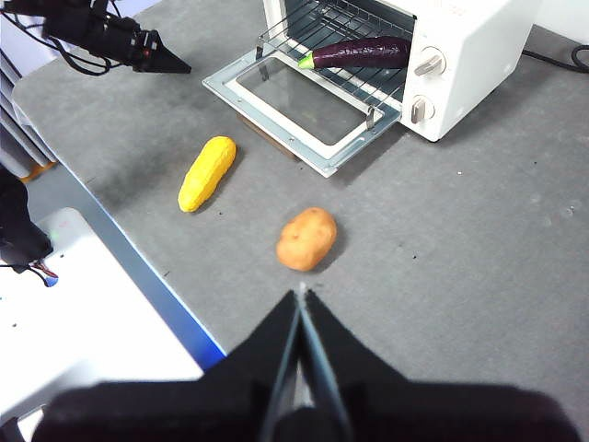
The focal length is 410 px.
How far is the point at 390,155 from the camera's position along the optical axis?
0.626 meters

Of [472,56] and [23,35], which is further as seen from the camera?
[23,35]

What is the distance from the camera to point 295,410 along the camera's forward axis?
0.108 metres

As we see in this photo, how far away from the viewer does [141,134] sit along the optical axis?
2.246ft

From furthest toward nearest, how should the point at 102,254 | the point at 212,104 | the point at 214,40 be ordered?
the point at 214,40, the point at 212,104, the point at 102,254

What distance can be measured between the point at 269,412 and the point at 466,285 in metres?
0.484

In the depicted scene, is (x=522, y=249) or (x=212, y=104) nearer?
(x=522, y=249)

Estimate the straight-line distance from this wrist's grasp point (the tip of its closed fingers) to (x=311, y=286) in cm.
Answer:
39.6

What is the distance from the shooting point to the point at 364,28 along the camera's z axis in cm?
73.4

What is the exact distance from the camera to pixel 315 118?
2.229 ft

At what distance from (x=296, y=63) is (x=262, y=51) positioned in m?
0.063

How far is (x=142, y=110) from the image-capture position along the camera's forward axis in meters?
0.715

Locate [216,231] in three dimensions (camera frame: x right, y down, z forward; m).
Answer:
(-0.119, 0.016, 0.579)

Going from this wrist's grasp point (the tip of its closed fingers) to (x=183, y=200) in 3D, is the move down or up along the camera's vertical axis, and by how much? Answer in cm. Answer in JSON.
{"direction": "up", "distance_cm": 5.3}

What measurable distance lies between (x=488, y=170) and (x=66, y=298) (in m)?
0.598

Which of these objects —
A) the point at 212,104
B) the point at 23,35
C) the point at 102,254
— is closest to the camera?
the point at 102,254

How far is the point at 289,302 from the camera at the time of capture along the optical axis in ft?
0.382

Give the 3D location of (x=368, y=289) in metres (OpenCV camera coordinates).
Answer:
(0.083, 0.087, 0.517)

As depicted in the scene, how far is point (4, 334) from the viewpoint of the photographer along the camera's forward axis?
0.518 meters

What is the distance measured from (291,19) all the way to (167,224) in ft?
1.364

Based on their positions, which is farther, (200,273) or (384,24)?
(384,24)

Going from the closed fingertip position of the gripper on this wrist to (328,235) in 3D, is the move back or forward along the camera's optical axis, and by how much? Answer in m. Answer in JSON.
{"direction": "forward", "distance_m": 0.379}

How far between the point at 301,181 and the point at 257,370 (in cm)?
54.0

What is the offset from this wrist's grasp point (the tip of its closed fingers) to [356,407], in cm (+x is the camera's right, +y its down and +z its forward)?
(0.8, 0.3, -7.0)

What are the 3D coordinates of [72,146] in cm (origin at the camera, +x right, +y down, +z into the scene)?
(-37.4, -11.9, 68.0)

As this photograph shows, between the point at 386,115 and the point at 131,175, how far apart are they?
15.65 inches

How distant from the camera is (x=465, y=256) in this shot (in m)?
0.530
